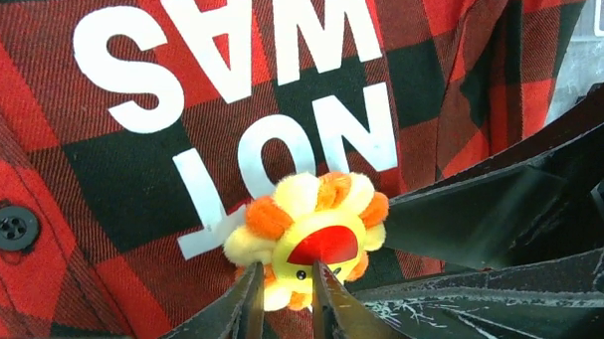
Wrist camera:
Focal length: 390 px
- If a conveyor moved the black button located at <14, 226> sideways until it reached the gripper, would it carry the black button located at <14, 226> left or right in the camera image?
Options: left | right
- right
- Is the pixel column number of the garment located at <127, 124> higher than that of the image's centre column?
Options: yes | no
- no
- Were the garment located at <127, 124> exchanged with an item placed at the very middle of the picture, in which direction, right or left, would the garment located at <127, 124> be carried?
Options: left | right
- right
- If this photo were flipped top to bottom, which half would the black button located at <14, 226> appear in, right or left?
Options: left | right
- left
